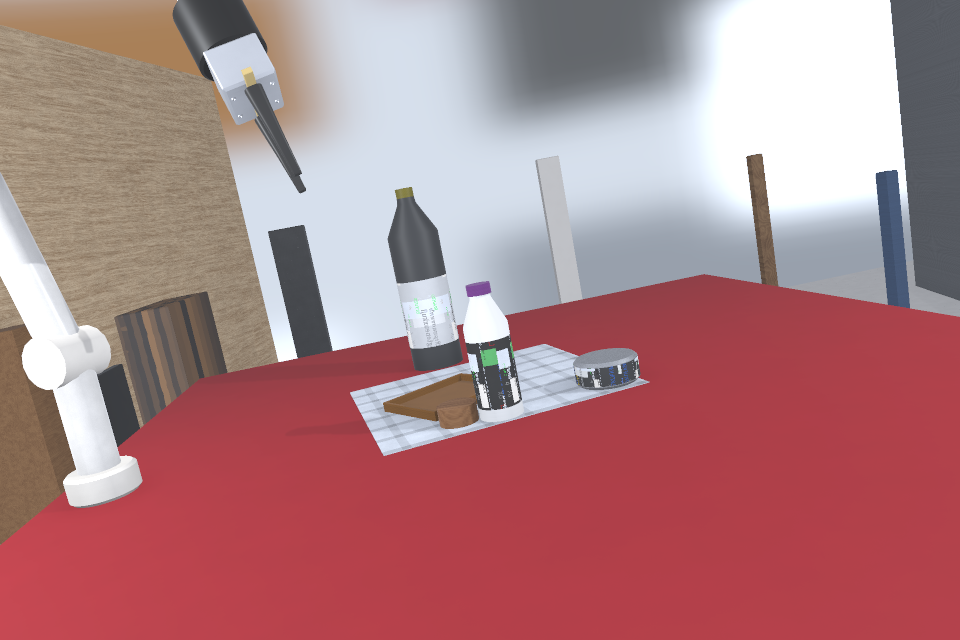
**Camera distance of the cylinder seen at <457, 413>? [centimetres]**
Relative to the camera, the cylinder seen at <457, 413> sits at a depth of 86.3 cm.

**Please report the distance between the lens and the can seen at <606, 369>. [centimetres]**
The depth at the can seen at <606, 369> is 89.9 cm.

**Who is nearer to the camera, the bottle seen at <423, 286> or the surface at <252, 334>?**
Between the bottle seen at <423, 286> and the surface at <252, 334>, the one closer to the camera is the bottle seen at <423, 286>.

